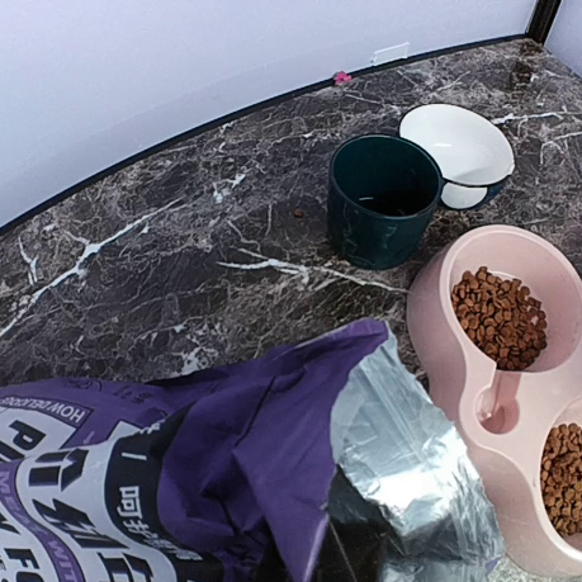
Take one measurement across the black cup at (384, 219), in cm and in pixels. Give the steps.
Real size ≈ 11.1 cm
Opposite edges: (382, 268), (388, 136)
Size in pixels = √((388 − 382)² + (268 − 136)²) = 132 px
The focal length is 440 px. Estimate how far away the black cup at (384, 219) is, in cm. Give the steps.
Depth = focal length × real size ÷ size in pixels = 440 × 11.1 ÷ 132 = 37.0 cm
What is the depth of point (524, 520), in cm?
24.6
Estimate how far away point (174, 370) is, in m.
0.338
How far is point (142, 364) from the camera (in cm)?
34.1
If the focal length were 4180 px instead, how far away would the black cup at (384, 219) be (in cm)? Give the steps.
Depth = focal length × real size ÷ size in pixels = 4180 × 11.1 ÷ 132 = 351.5 cm
